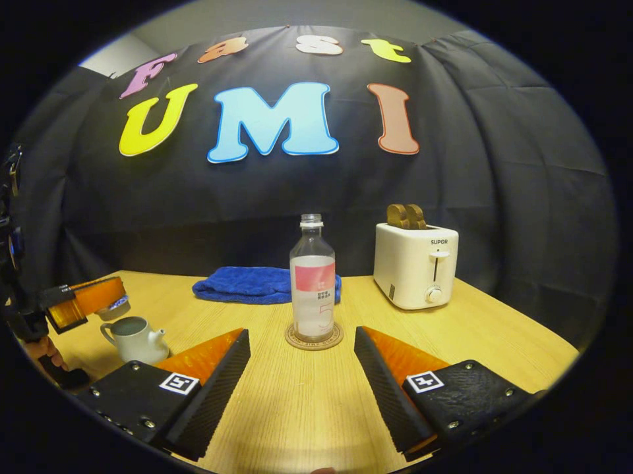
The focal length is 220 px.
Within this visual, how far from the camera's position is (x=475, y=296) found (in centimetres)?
34.6

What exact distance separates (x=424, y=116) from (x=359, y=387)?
0.809 metres

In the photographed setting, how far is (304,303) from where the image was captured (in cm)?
24.0

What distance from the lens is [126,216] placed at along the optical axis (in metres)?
0.484

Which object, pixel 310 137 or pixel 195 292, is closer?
pixel 195 292

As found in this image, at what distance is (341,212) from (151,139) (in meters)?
0.643

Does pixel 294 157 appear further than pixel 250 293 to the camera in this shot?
Yes

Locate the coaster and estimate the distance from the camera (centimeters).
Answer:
(315,345), 24.2 centimeters

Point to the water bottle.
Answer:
(313, 283)

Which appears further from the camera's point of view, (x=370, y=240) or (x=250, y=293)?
(x=370, y=240)

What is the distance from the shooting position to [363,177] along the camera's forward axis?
0.531 meters

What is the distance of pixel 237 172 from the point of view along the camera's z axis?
495 millimetres

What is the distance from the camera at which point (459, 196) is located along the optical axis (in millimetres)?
564

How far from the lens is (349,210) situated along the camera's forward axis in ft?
1.763

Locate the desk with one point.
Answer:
(286, 401)

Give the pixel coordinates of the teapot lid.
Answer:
[113,307]

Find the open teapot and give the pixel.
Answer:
(134, 340)

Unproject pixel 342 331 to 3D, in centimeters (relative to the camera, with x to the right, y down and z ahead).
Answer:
(4.1, 15.7, 28.0)

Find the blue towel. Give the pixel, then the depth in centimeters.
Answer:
(250, 284), 41.7 centimeters

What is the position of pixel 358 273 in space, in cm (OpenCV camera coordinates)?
(11.6, 11.3, 56.2)

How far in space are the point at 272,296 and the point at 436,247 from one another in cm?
31.5

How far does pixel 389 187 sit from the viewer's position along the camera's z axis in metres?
0.543

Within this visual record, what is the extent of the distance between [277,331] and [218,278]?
0.803ft
